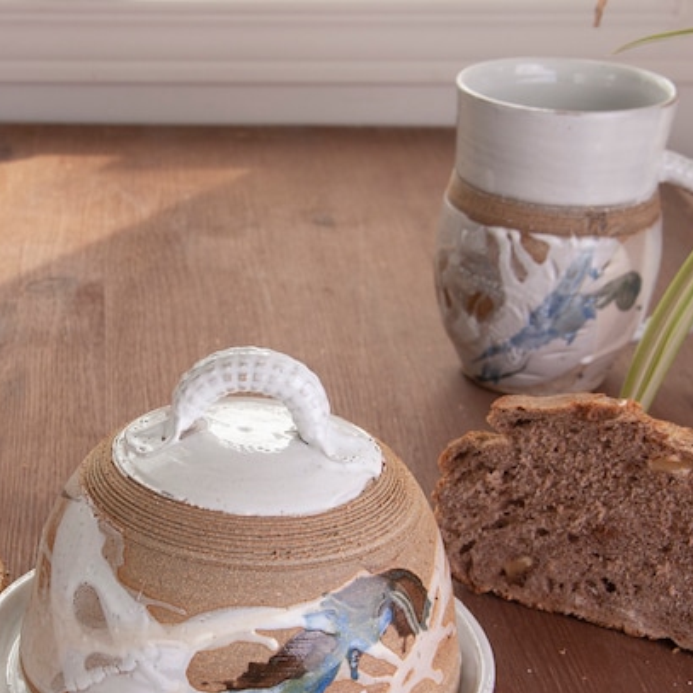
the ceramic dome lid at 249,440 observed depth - 628 mm
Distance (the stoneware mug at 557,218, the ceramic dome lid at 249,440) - 252 mm
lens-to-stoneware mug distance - 832 mm
